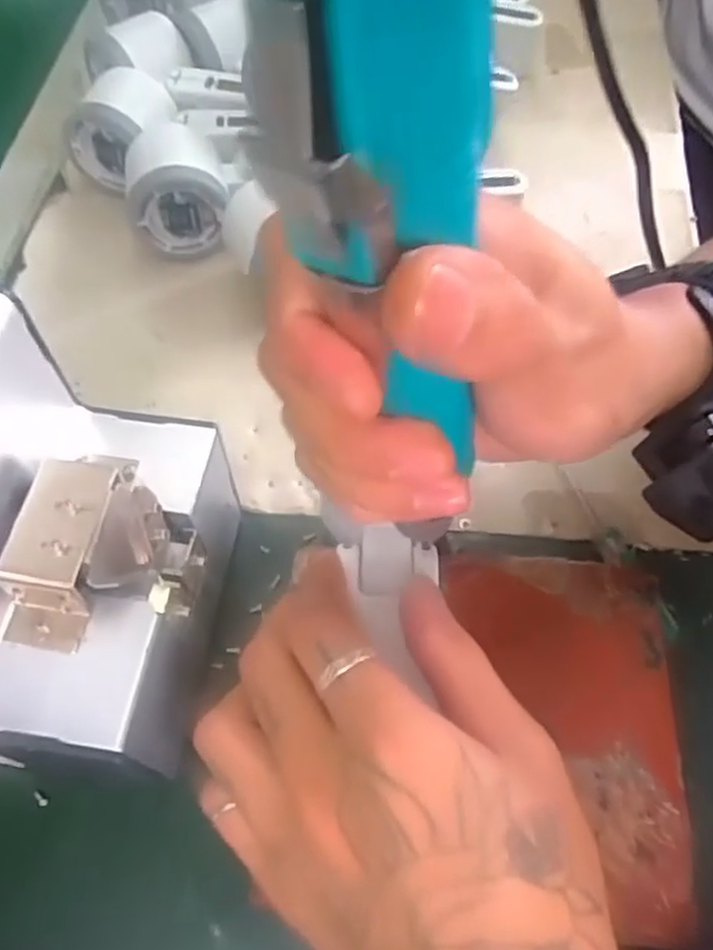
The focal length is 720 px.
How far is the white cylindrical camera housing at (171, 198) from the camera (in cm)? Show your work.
Opposite edges: (177, 119), (177, 258)
Real size ≈ 8.1 cm
Size in pixels = 258 − 119 = 139 px
Depth = focal length × real size / size in pixels = 720 × 8.1 / 139 = 42.0 cm
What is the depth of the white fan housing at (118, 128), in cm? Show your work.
Opposite edges: (155, 77), (86, 176)
Real size ≈ 7.4 cm
Size in pixels = √((155 − 86)² + (176 − 77)²) = 121 px
Depth = focal length × real size / size in pixels = 720 × 7.4 / 121 = 44.0 cm
